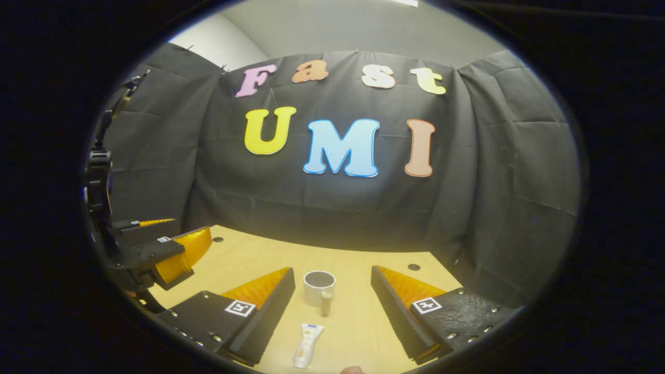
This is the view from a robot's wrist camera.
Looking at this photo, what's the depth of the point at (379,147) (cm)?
Around 74.2 cm
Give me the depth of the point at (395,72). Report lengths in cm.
Around 74.3 cm
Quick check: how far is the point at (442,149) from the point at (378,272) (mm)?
Around 810 mm
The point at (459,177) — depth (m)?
Around 0.637 m
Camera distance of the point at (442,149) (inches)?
Around 26.7 in
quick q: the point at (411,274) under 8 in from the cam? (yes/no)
No
